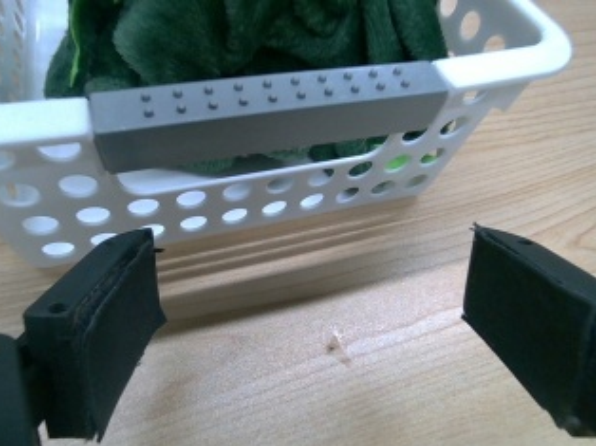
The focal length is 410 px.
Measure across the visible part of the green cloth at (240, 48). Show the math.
True span: about 15.3 cm
Edge pixels: (59, 48), (445, 48)
Span in the image = 445 - 59 = 386 px
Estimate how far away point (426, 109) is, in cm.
10.1
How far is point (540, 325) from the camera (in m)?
0.07
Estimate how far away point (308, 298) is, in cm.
14.6
